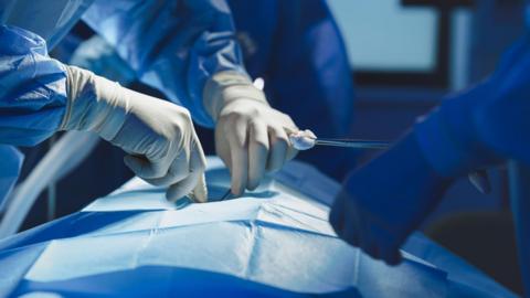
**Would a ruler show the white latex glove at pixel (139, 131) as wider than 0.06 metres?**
Yes.

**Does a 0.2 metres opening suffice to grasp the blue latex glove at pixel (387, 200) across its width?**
Yes.

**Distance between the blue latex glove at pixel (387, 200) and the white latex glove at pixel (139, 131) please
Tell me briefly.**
Around 0.45 metres, point to point.

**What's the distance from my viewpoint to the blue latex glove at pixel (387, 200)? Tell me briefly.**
Looks like 1.38 metres.

